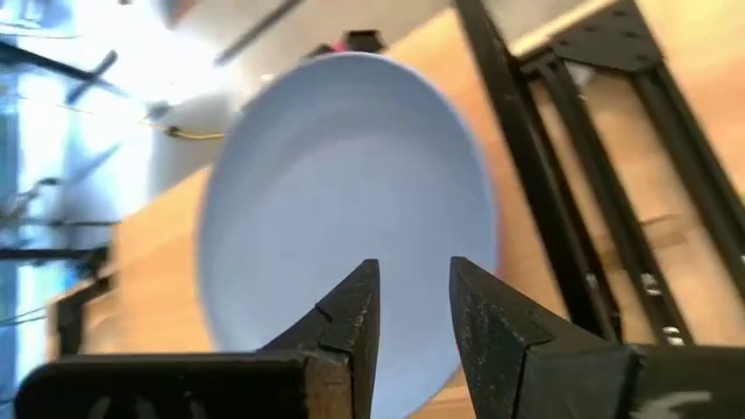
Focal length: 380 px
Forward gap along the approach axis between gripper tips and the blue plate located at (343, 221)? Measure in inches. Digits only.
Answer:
4.5
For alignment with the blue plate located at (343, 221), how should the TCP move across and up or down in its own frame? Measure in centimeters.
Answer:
3.2 to the left and 3.1 down
